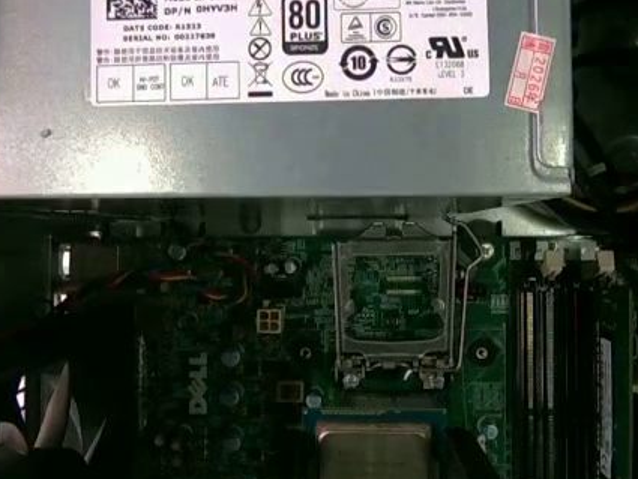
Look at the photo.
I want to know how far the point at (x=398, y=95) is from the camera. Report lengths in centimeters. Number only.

11.3

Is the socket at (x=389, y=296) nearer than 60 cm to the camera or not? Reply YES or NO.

YES

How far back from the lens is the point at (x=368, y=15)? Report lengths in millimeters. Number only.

113

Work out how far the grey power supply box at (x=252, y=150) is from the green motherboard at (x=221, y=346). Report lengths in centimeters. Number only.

16.0

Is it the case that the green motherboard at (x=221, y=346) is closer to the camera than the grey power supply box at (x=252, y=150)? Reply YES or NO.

NO

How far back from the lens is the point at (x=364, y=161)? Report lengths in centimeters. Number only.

11.4

